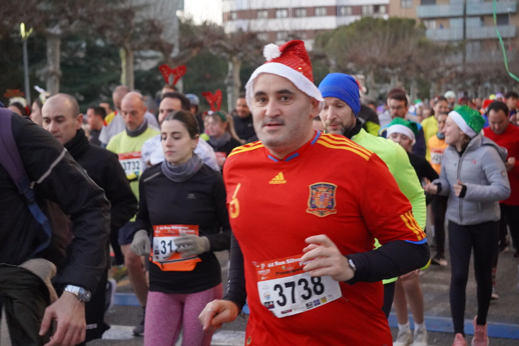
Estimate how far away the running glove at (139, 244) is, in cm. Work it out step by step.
Edge pixels: (141, 229), (140, 256)
Actual size across the view ≈ 10.9 cm
Size in the image = √((141 − 140)² + (256 − 229)²) = 27 px
Focal length ≈ 1180 px
Depth = focal length × actual size ÷ size in the image = 1180 × 10.9 ÷ 27 = 476.4 cm
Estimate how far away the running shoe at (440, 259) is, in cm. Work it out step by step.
Edge pixels: (431, 261), (447, 261)
Actual size across the view ≈ 16.3 cm
Size in the image = 447 − 431 = 16 px
Depth = focal length × actual size ÷ size in the image = 1180 × 16.3 ÷ 16 = 1202.1 cm
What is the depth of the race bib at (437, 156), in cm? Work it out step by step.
Edge pixels: (437, 148), (437, 164)
Actual size across the view ≈ 16.0 cm
Size in the image = 164 − 148 = 16 px
Depth = focal length × actual size ÷ size in the image = 1180 × 16.0 ÷ 16 = 1180.0 cm
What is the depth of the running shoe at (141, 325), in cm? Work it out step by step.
Edge pixels: (142, 306), (140, 336)
Actual size across the view ≈ 21.5 cm
Size in the image = √((142 − 140)² + (336 − 306)²) = 30 px
Depth = focal length × actual size ÷ size in the image = 1180 × 21.5 ÷ 30 = 845.7 cm
